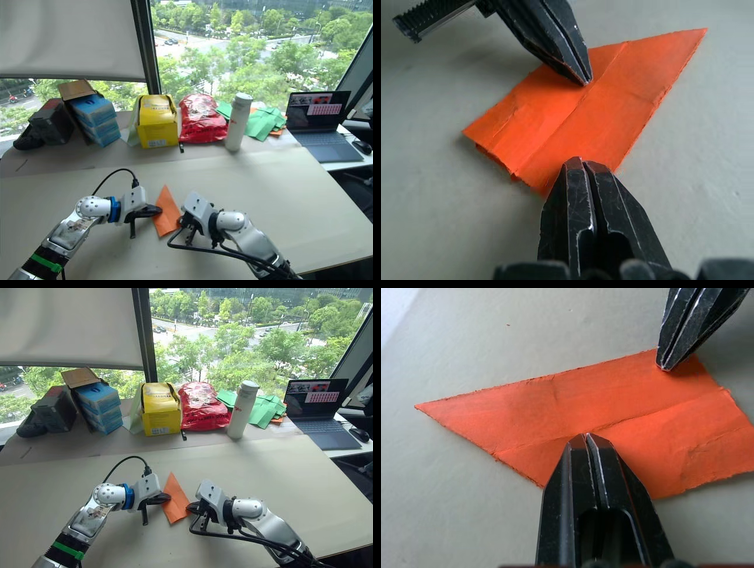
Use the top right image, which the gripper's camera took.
> Would you say the paper at (573, 124) lies more than 0.2 m from where the camera is?
No
> In this picture, how far from the camera is point (699, 13)? Report lengths in m.
0.169 m
> Please tell me whether point (713, 86) or point (586, 210) is farther from the camera.
Point (713, 86)
> Camera distance of point (735, 155)? Report lengths in m.
0.113 m
> Is point (701, 195) farther from the camera than point (592, 90), or is it the other way around?
Point (592, 90)
> How far is the paper at (573, 124) to point (586, 210)? Report lengths in m.
0.068 m
> Can you tell how far point (536, 66) is from the camera? Report lengths in m.
0.154 m
